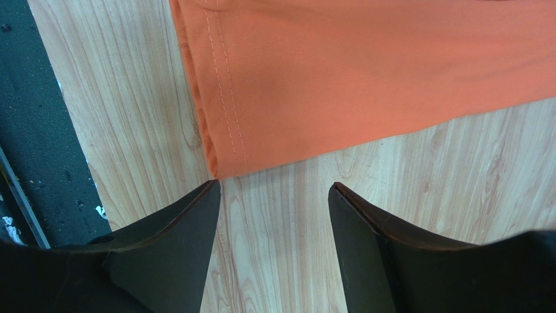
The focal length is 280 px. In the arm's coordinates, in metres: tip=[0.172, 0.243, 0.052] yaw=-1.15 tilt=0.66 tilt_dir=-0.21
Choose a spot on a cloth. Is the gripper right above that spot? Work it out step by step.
Cloth: pixel (323, 75)
Where the gripper would land: (251, 165)
Gap right in the picture: about 0.047 m
Gap up in the picture: about 0.054 m
Picture right, in the arm's axes = (cos(yaw), sin(yaw)) = (cos(-1.15), sin(-1.15)) = (0.408, -0.913)
Picture up, in the arm's axes = (-sin(yaw), cos(yaw)) = (0.913, 0.408)
Move = gap right * picture right + gap up * picture up = 0.047 * (0.408, -0.913) + 0.054 * (0.913, 0.408) = (0.068, -0.021) m
New position = tip + move = (0.172, 0.243) + (0.068, -0.021) = (0.240, 0.222) m
Length of the move = sqrt(0.068^2 + (-0.021)^2) = 0.071 m
Lined up (within 0.02 m)? 0.071 >= 0.02, so no
